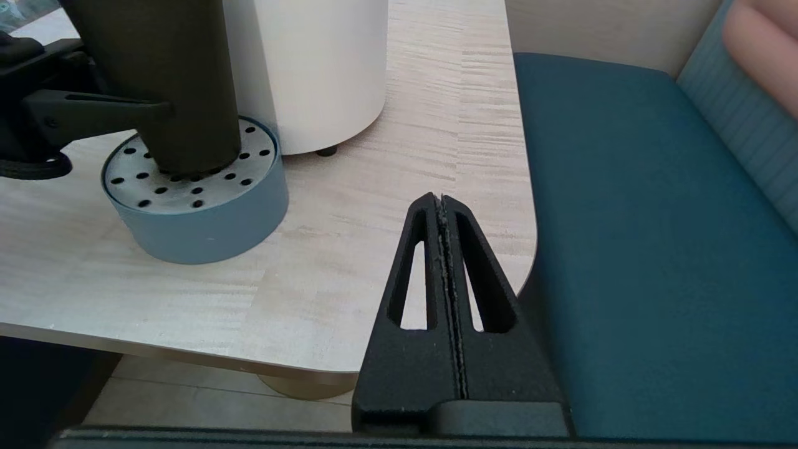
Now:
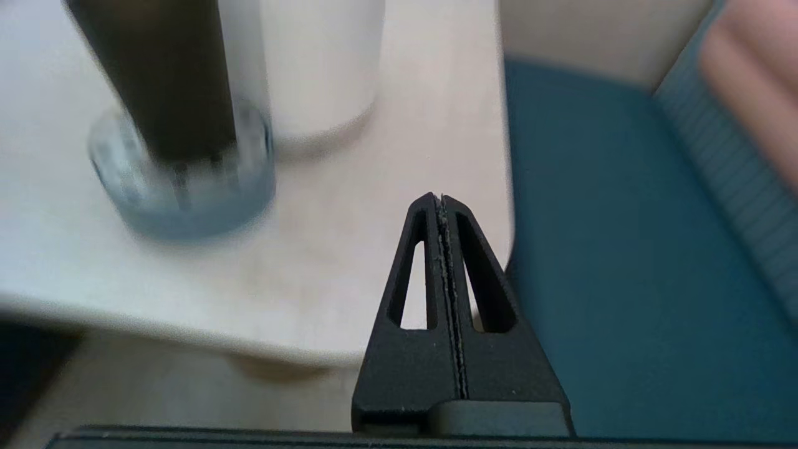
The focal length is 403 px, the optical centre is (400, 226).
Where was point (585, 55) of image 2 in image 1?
[600, 45]
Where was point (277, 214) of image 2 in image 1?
[290, 228]
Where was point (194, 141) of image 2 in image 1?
[201, 159]
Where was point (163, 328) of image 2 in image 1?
[178, 351]
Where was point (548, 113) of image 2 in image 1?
[566, 106]
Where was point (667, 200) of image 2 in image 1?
[699, 187]
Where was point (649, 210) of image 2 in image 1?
[680, 199]
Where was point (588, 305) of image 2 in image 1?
[622, 303]
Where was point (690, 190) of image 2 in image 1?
[724, 175]
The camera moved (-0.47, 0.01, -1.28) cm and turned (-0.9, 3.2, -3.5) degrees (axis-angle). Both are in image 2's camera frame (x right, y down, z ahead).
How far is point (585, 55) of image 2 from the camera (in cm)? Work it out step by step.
In image 1: (600, 45)
Lens distortion: small
With the camera's turn undone = (600, 45) rotated by (0.9, -3.2, 3.5) degrees = (584, 54)
Parallax in x = 584 − 585 = -1 px, too small to triangulate
Depth ≈ 122.3 cm
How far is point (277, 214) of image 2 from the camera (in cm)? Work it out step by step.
In image 1: (290, 228)
Lens distortion: small
With the camera's turn undone = (290, 228) rotated by (0.9, -3.2, 3.5) degrees = (266, 214)
Parallax in x = 266 − 277 = -11 px
Pixels from centre = 266 − 400 = -134 px
Depth = (focal length × move right − pixels from centre × move ahead) / parallax = (403 × (-0.47) − (-134) × (-1.28)) / (-11) = (-189.41 − 171.52) / (-11) = -360.93 / (-11) = 32.8 cm
